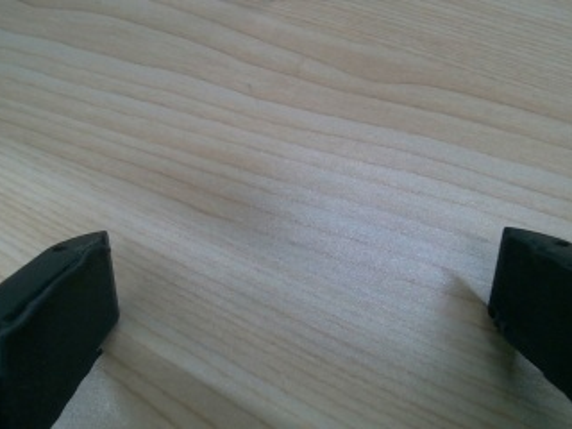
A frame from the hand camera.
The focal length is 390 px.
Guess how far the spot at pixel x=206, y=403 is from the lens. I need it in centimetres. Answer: It's roughly 10.2 cm from the lens.
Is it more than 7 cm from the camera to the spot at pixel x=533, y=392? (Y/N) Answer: Y
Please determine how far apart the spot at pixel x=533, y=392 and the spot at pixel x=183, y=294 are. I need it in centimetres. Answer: Straight line: 9.9 cm.
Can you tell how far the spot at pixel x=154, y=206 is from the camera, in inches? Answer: Somewhere near 5.0 in.
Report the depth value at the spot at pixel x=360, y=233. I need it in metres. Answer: 0.125 m, roughly.
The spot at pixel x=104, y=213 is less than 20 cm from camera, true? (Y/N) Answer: Y
